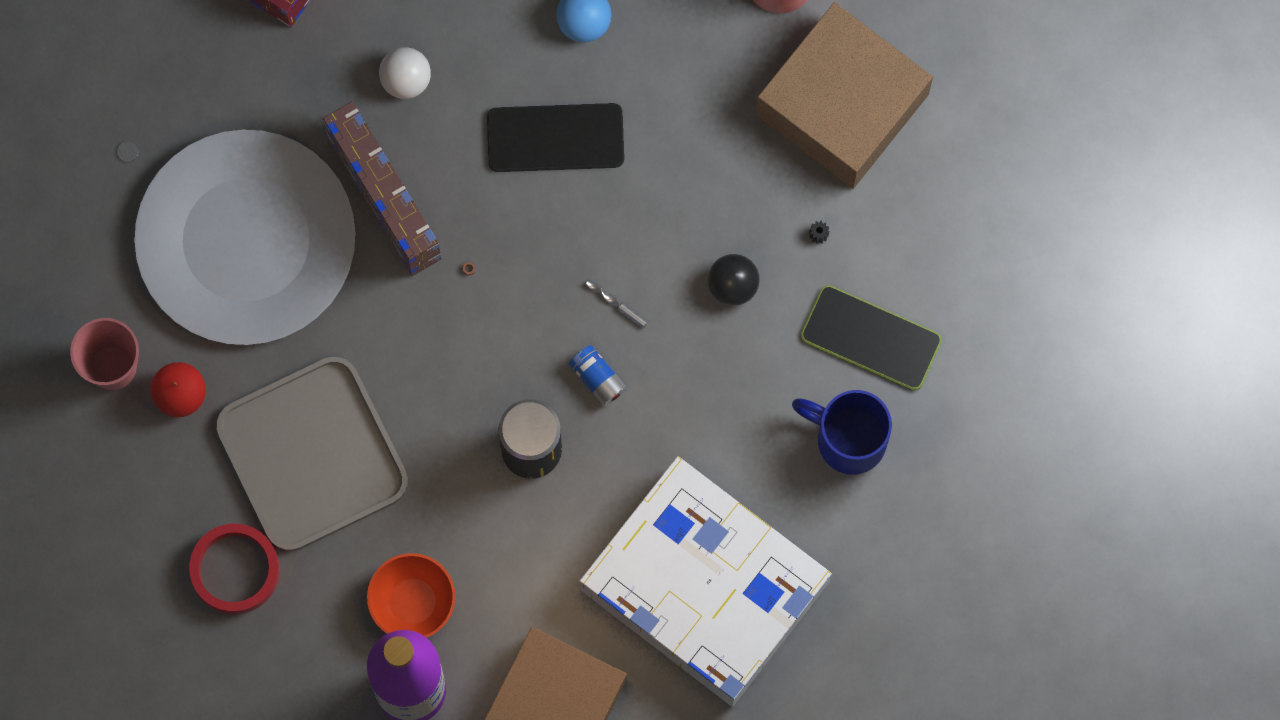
Taking 3.1m as the threshold, is the ball located at (583, 19) beyond it from the camera? Yep.
How far is the box located at (705, 581) to the bowl located at (411, 595) (meters)? 0.32m.
what's the real distance the ball located at (583, 19) to pixel (145, 201)
Report lengths in meters. 0.52m.
